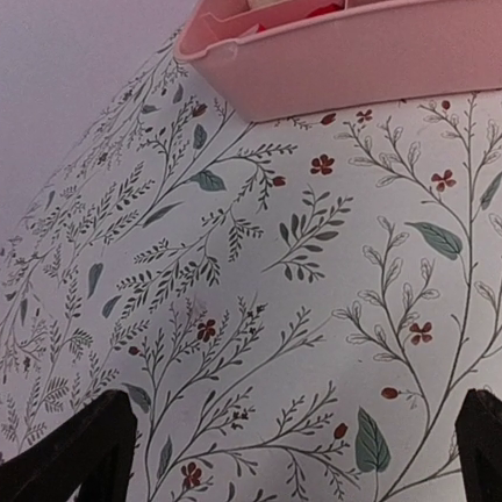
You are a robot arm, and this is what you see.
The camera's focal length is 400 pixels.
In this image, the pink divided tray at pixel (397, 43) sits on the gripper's right.
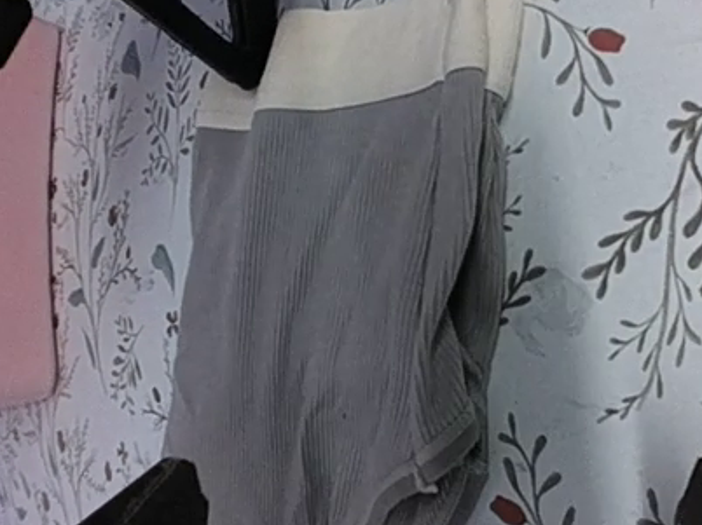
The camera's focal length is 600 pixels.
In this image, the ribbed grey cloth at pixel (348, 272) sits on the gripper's left.
